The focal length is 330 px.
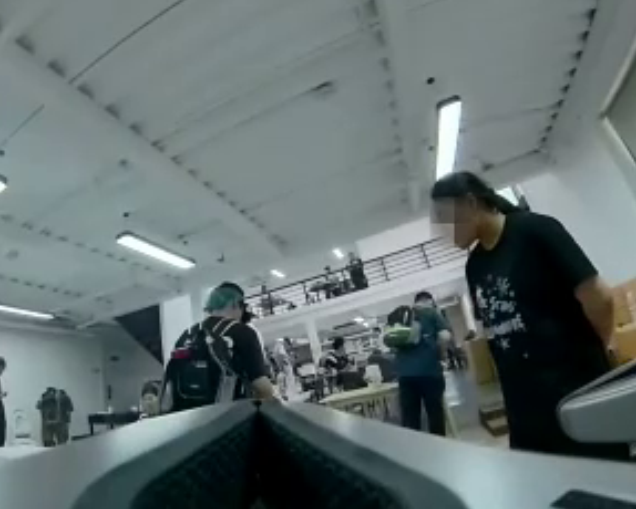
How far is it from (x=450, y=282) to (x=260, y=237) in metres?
3.01

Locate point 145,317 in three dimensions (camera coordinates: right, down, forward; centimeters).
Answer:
(-251.6, 96.7, 447.8)

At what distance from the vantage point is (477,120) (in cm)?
320.9

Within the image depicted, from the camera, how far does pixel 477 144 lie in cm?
367.1

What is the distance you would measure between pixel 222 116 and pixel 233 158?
1.760 ft

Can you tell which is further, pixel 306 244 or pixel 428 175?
pixel 306 244

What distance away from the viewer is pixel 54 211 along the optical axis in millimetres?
2634

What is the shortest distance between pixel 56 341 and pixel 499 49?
648.5 centimetres

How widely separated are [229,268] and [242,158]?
2.18 m

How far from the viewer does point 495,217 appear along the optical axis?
3.514 feet

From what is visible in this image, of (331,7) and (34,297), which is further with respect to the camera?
(34,297)

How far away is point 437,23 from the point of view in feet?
6.51

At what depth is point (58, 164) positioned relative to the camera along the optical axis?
212.5cm

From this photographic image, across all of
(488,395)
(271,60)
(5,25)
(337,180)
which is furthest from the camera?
(488,395)

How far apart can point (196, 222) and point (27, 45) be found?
100.35 inches

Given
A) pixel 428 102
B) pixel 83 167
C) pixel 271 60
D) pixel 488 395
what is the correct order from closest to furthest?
pixel 271 60 < pixel 83 167 < pixel 428 102 < pixel 488 395

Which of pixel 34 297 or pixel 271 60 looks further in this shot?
pixel 34 297

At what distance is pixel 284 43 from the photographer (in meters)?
1.85

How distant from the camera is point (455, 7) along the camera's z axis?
189.0 centimetres

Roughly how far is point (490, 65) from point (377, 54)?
1.10 m

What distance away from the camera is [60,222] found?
111.87 inches

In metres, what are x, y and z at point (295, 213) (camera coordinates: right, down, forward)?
(-0.262, -0.500, 4.065)

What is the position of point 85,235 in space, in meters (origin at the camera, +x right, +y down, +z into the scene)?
(-2.611, -0.198, 3.212)
